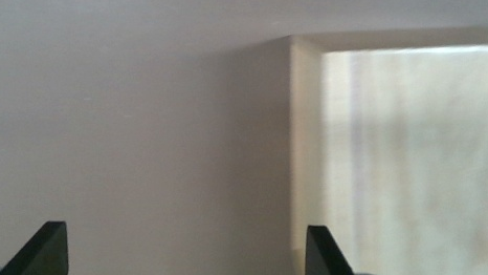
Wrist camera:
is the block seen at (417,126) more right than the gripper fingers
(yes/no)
Yes
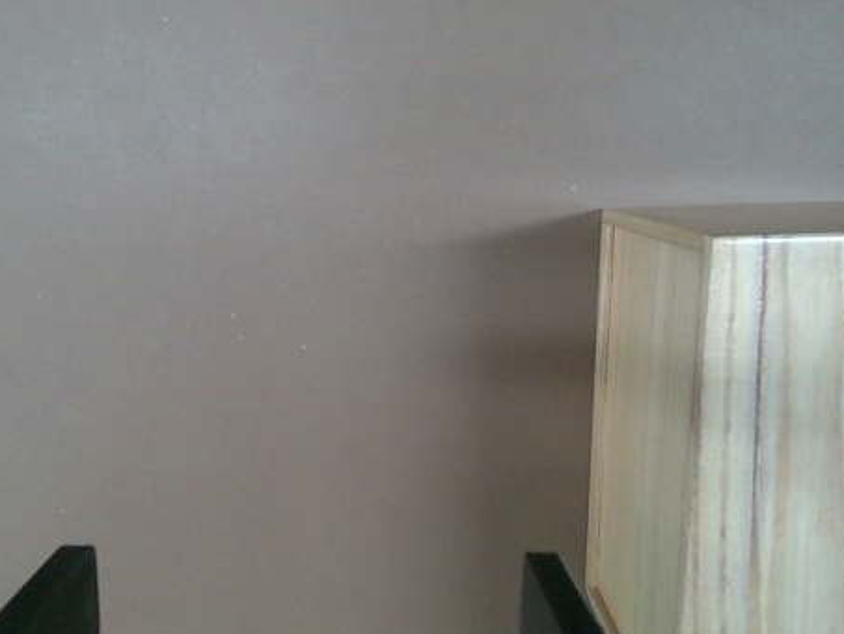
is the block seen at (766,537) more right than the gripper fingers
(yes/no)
Yes
